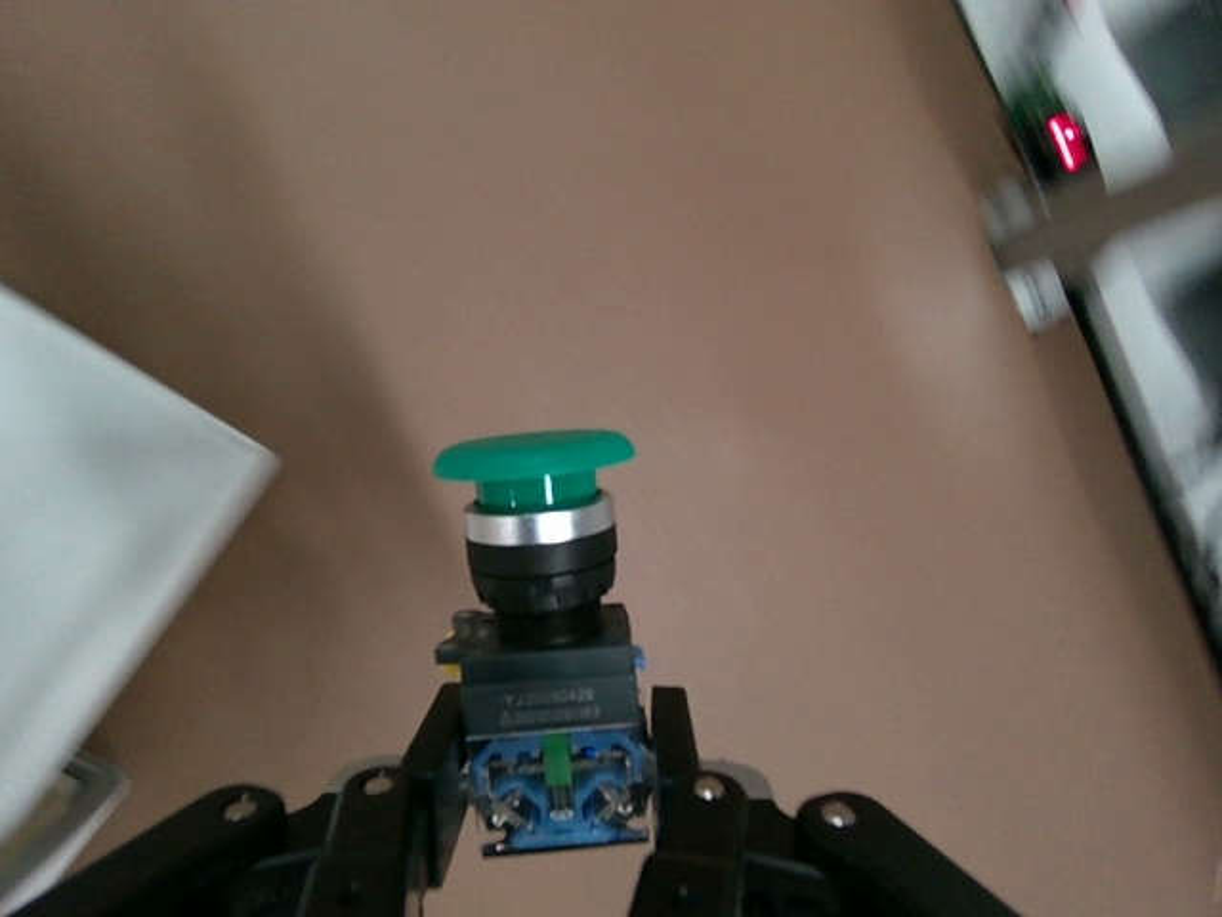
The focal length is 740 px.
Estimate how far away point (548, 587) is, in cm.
14.0
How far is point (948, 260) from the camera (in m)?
0.454
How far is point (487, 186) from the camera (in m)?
0.397
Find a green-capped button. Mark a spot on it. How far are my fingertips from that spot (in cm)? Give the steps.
Where the fingertips would meet: pixel (567, 730), depth ≈ 16.4 cm
Green-capped button: pixel (524, 472), depth ≈ 13.9 cm
Forward = object depth − fingertip depth = 13.9 − 16.4 = -2.5 cm
Right of the fingertips ≈ -0.6 cm
Down from the fingertips ≈ -5.8 cm
Total distance = √(forward² + right² + down²) = √((-2.5)² + (-0.6)² + (-5.8)²) = 6.3 cm
